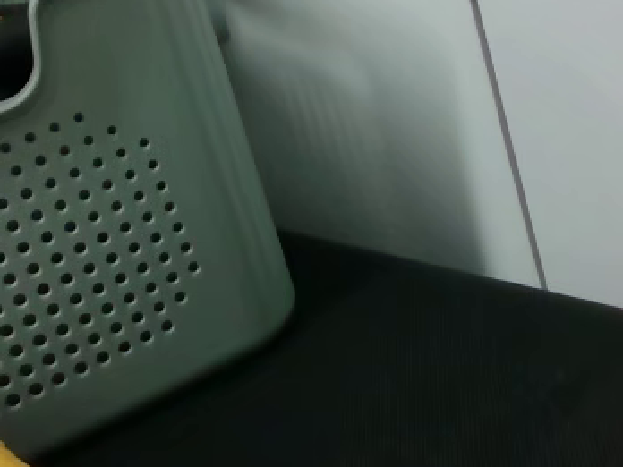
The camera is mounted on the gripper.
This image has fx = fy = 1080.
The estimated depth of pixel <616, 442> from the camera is 386 mm.
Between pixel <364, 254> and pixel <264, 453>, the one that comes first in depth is pixel <264, 453>.
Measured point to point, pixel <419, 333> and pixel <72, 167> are 168 mm apart.
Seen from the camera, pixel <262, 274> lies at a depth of 492 mm.
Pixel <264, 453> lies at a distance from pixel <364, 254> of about 150 mm.
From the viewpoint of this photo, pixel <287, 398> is 468 mm away.
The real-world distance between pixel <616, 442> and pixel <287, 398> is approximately 143 mm.
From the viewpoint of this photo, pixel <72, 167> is 432 mm away.
